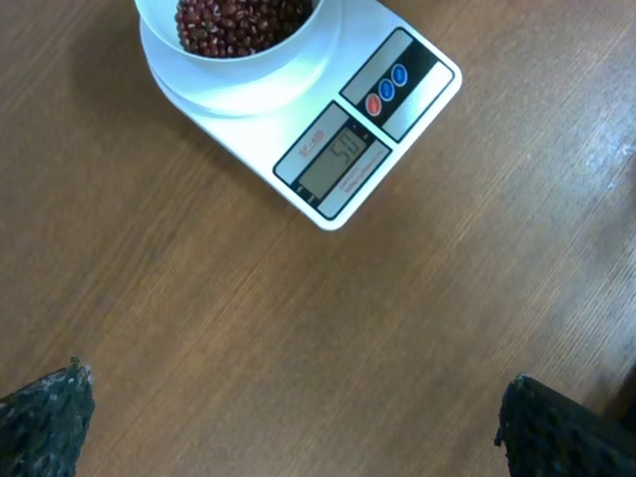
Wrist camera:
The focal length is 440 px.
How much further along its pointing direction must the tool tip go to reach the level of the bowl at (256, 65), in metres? 0.216
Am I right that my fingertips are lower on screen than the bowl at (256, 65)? yes
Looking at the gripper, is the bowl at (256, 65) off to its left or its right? left
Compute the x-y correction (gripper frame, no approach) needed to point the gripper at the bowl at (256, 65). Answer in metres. 0.029 to the left and 0.051 up
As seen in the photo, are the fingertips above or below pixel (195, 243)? below
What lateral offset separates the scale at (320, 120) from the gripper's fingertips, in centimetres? 1.1 to the right
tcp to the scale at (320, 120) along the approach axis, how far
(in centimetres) 24.5
